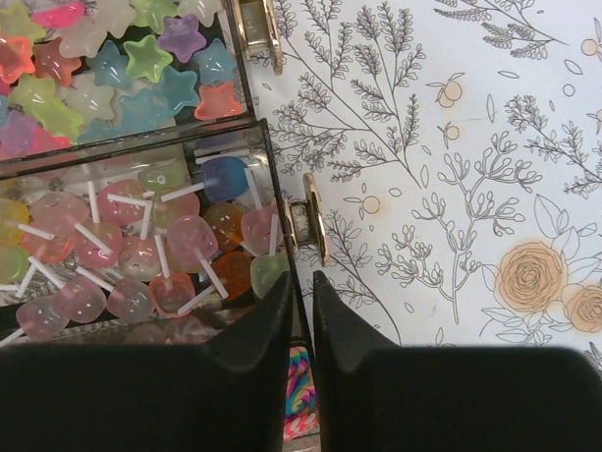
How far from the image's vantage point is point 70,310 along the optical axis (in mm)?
187

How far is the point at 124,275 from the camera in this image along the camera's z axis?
0.190 m

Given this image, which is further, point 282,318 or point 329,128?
point 329,128

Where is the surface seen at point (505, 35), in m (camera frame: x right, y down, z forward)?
(0.101, -0.094, 0.189)

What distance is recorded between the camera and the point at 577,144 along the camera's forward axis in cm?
19.7

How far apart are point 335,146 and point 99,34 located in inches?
4.75

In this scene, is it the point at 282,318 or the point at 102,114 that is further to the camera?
the point at 102,114

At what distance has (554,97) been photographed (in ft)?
0.636

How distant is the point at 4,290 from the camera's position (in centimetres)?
18.7

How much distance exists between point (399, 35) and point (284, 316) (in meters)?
0.152

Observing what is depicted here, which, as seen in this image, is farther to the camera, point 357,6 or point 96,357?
point 357,6

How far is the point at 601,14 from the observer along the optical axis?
19.0 centimetres

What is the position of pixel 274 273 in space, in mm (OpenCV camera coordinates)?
(-13, 23, 185)

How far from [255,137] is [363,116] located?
55 mm

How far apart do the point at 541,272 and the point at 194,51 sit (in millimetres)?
210

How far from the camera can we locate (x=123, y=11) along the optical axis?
6.94 inches

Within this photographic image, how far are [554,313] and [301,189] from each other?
15.5 cm

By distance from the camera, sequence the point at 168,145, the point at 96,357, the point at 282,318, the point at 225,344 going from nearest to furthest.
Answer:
the point at 96,357 → the point at 225,344 → the point at 282,318 → the point at 168,145

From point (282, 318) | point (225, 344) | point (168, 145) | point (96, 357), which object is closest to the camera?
point (96, 357)

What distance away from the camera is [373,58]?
188 millimetres

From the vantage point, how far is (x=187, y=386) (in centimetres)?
3.5

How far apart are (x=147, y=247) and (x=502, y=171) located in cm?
18.2

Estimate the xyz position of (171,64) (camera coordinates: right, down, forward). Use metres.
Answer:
(-0.060, -0.075, 0.179)
